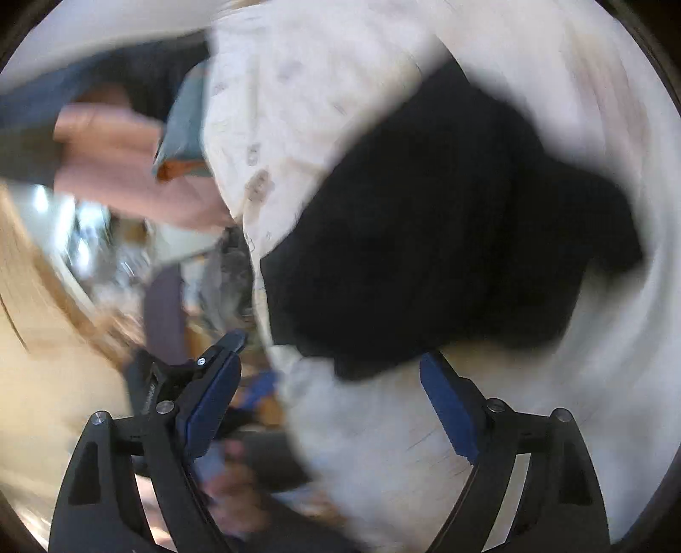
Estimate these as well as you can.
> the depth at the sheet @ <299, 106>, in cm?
About 29.6 cm from the camera.
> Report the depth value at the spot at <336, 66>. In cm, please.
The depth is 23.3 cm.
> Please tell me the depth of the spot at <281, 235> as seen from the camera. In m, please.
0.317 m from the camera.
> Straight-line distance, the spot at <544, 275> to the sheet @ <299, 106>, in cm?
The distance is about 34.2 cm.
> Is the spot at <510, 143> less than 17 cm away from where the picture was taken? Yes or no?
Yes
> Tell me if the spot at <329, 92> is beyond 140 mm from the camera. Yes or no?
Yes
